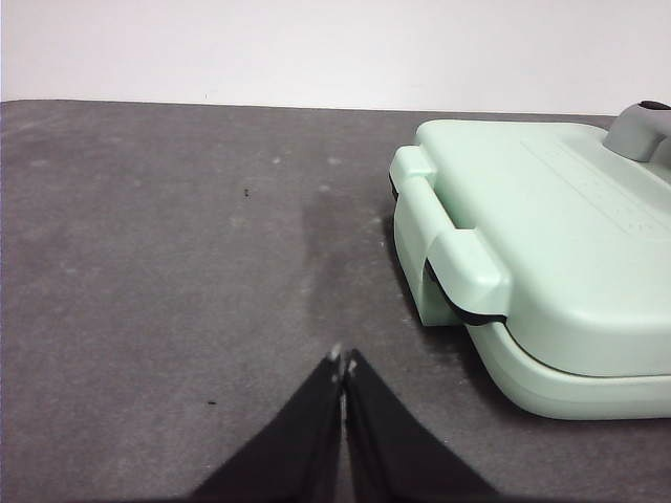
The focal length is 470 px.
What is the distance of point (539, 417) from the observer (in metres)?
0.256

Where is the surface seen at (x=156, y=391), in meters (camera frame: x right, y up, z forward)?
(-0.100, -0.075, 0.256)

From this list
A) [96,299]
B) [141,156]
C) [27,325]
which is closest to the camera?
[27,325]

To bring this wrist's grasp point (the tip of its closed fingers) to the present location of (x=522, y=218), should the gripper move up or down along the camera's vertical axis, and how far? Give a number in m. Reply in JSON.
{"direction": "up", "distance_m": 0.048}

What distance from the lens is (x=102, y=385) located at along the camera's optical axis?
0.257m

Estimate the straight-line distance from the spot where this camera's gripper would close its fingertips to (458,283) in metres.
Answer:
0.126

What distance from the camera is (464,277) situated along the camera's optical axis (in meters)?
0.232

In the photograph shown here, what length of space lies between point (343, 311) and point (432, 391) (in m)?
0.081

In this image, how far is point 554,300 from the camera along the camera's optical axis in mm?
210

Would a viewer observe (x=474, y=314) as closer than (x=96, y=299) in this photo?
Yes

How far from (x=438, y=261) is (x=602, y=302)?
0.079 metres

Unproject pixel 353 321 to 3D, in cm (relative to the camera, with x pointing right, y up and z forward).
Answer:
(0.7, -4.6, 31.3)

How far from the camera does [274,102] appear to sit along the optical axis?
2.238 ft

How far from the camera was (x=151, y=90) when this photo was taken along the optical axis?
2.139ft

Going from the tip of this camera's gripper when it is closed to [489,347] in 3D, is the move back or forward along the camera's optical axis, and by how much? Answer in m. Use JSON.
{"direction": "forward", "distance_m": 0.121}

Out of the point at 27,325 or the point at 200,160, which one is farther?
the point at 200,160

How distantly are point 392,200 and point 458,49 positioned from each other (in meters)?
0.336

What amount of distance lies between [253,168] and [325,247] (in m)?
0.167

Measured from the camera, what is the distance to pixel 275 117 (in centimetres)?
64.4

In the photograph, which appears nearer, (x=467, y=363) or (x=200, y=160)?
(x=467, y=363)

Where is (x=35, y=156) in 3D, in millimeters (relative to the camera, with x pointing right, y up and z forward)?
(-316, 98, 491)

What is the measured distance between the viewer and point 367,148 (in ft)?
1.883

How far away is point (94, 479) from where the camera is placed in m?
0.214

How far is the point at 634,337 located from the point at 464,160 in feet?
0.525

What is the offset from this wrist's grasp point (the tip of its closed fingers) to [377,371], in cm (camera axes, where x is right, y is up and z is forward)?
(1.9, -4.0, 15.4)

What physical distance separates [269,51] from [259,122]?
0.101m

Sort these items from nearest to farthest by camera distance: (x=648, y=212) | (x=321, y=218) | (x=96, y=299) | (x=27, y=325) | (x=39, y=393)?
(x=39, y=393), (x=648, y=212), (x=27, y=325), (x=96, y=299), (x=321, y=218)
